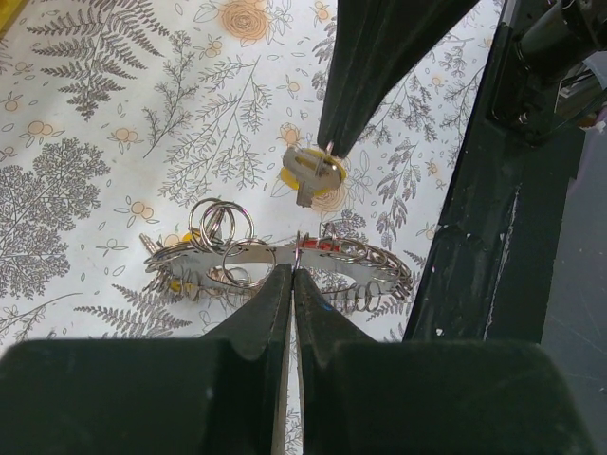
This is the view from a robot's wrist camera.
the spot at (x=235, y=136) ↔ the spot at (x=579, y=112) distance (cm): 36
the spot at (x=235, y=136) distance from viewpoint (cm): 31
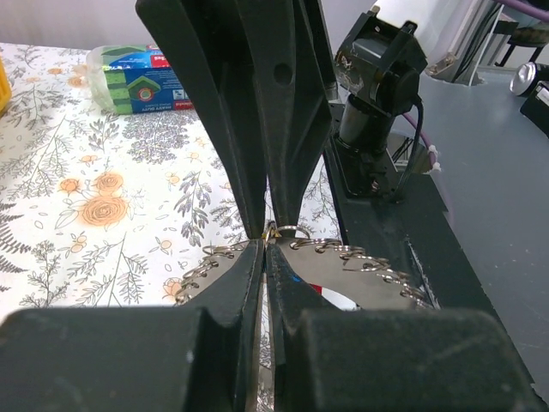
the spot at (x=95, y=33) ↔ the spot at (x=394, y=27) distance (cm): 52
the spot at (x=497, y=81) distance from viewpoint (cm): 65
